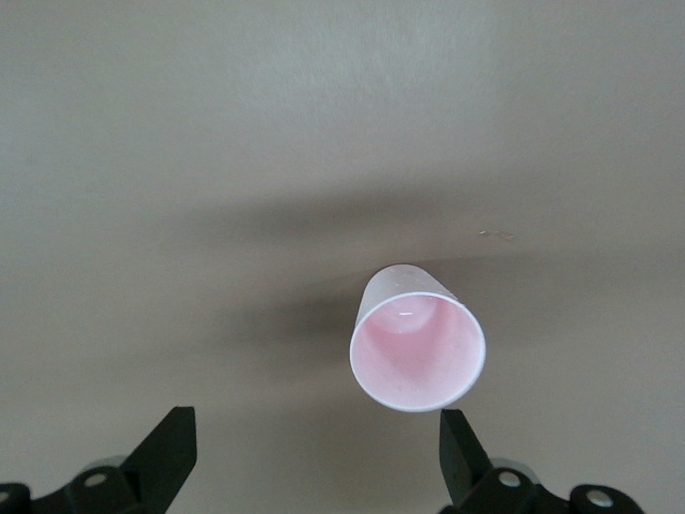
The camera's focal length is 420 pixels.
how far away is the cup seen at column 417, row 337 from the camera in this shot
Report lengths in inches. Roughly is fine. 12 in
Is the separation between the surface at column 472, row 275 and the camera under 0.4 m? yes
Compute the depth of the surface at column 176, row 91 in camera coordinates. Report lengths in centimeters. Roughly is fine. 27 cm
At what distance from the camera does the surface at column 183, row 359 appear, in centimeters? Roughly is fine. 33 cm
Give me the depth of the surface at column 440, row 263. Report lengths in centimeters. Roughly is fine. 31 cm
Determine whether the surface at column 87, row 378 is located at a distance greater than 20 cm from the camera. yes
